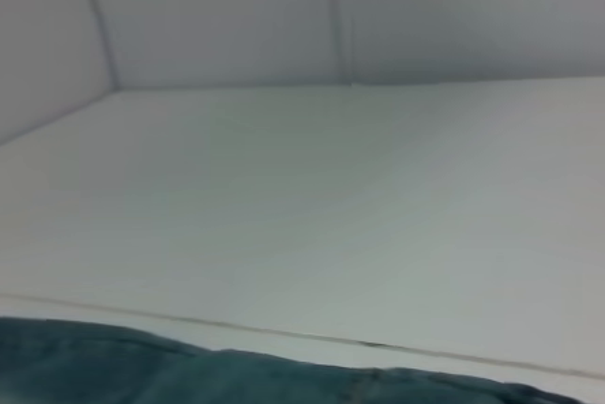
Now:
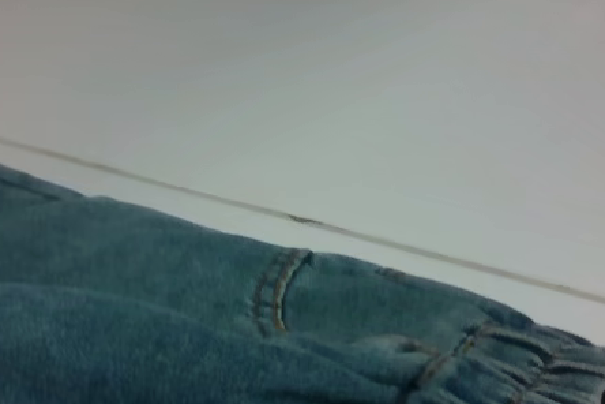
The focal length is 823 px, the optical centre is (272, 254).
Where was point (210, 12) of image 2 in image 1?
[294, 184]
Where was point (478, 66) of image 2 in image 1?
[513, 196]
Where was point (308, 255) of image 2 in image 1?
[375, 372]
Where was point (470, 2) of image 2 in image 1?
[507, 138]
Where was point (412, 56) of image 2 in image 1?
[458, 196]
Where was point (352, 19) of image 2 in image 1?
[408, 171]
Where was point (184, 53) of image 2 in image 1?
[277, 223]
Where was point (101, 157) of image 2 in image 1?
[223, 317]
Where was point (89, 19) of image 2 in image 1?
[202, 206]
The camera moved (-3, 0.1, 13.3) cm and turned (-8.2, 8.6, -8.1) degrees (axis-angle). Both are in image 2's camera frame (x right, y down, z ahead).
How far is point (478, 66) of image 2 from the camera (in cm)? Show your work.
Match in image 1: (513, 196)
Lens distortion: small
Corrected for the turn = (513, 196) rotated by (8.2, -8.6, 8.1) degrees = (401, 105)
Shift in x = 401 − 478 = -77 px
Pixels from centre = 401 − 272 = 129 px
Depth = (focal length × move right − pixels from centre × move ahead) / shift = (823 × (-3) − 129 × 13.3) / (-77) = (-2469 − 1715.7) / (-77) = -4184.7 / (-77) = 54.3 cm
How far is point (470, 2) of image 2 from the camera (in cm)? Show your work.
Match in image 1: (507, 138)
Lens distortion: small
Corrected for the turn = (507, 138) rotated by (8.2, -8.6, 8.1) degrees = (405, 47)
Shift in x = 405 − 470 = -65 px
Pixels from centre = 405 − 272 = 133 px
Depth = (focal length × move right − pixels from centre × move ahead) / shift = (823 × (-3) − 133 × 13.3) / (-65) = (-2469 − 1768.9) / (-65) = -4237.9 / (-65) = 65.2 cm
